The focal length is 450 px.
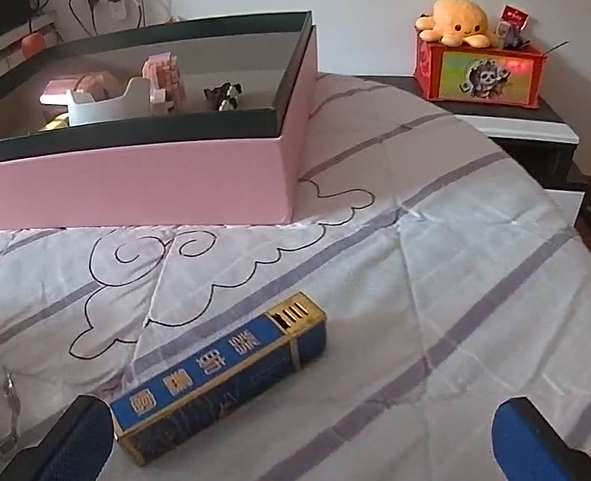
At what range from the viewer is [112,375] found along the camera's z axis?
155 mm

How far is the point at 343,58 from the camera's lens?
1259 millimetres

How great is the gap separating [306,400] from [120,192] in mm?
142

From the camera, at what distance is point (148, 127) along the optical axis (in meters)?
0.196

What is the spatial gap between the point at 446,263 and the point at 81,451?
0.510ft

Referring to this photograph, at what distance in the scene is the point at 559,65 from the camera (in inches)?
46.65

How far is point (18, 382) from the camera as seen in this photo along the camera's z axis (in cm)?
15.3

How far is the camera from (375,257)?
0.634 feet

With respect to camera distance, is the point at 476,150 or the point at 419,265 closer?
the point at 419,265

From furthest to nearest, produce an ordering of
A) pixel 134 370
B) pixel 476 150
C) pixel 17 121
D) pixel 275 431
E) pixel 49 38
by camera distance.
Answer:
pixel 49 38 > pixel 17 121 > pixel 476 150 > pixel 134 370 > pixel 275 431

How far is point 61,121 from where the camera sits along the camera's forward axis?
308 millimetres

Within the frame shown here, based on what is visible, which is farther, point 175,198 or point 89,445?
point 175,198

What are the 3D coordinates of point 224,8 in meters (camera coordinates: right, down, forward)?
(-0.204, -0.671, 1.181)

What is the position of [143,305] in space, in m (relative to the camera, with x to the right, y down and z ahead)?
(-0.064, 0.027, 0.183)

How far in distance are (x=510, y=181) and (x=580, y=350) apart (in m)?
0.120

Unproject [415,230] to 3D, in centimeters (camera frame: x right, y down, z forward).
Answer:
(5.6, -0.5, 20.6)

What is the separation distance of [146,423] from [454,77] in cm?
114.6

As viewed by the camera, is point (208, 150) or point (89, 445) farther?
point (208, 150)

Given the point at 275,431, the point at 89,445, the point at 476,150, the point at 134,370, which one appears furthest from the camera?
the point at 476,150

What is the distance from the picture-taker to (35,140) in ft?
0.667

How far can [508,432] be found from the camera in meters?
0.093

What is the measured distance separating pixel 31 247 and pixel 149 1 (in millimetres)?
1213

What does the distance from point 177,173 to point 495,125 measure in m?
0.990
